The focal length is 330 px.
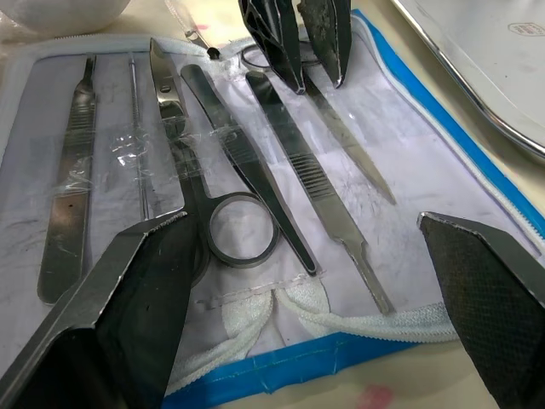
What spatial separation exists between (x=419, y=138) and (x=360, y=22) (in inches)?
3.69

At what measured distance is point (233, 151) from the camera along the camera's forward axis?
0.129m

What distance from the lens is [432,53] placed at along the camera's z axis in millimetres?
179

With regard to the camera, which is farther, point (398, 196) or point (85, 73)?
point (85, 73)

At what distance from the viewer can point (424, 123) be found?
0.142 metres

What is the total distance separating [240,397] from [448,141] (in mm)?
119

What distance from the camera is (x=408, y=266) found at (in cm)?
10.1

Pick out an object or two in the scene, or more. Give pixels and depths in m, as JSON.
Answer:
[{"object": "instruments", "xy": [255, 182], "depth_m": 0.119}]

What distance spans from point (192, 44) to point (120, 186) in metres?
0.097

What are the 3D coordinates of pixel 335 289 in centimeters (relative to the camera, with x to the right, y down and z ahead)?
(1.9, 2.6, 9.9)

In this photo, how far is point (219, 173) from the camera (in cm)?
12.3

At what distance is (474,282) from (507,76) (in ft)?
0.485

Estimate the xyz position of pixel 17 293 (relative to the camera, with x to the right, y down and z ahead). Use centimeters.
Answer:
(-7.4, 2.7, 9.6)

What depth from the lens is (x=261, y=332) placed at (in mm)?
92

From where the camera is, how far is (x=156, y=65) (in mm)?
158

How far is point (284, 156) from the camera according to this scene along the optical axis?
12.9cm

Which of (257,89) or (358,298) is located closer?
(358,298)

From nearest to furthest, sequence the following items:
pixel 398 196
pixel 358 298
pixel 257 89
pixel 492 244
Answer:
pixel 492 244, pixel 358 298, pixel 398 196, pixel 257 89
